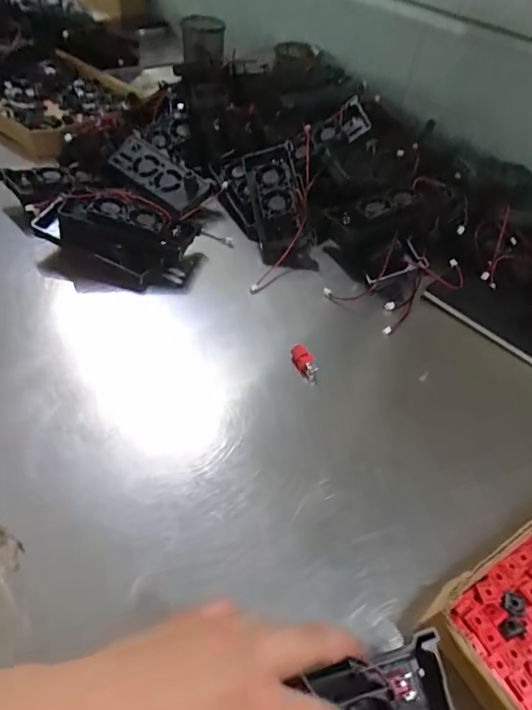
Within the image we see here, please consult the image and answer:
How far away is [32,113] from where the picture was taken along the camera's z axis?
2.627 ft

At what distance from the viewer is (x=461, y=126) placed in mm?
856

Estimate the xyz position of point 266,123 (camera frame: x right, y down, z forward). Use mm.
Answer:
(0, -331, 682)

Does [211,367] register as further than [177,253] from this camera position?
No

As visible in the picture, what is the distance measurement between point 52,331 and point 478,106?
31.79 inches

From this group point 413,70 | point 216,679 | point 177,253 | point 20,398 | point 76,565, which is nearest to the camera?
point 216,679

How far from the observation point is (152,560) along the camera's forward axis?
337 millimetres

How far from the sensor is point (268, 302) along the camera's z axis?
1.758 feet

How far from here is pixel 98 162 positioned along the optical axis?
2.090 ft

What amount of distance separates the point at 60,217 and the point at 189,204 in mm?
168

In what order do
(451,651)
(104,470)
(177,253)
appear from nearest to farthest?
(451,651) < (104,470) < (177,253)

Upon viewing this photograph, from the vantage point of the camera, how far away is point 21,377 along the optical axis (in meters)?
0.440

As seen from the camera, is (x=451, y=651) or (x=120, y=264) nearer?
(x=451, y=651)

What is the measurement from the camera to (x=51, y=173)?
0.602m

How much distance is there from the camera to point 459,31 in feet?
2.480

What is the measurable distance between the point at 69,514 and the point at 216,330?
0.731 feet

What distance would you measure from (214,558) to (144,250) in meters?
0.347

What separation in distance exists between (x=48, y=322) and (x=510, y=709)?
47.7 cm

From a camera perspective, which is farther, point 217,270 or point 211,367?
point 217,270

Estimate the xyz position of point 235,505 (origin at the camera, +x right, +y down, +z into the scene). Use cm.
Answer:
(-2.3, 11.6, 36.8)

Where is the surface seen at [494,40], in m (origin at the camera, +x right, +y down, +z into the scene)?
(0.370, -0.509, 0.774)

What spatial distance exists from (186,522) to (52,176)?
478mm

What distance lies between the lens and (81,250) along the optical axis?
53.1cm
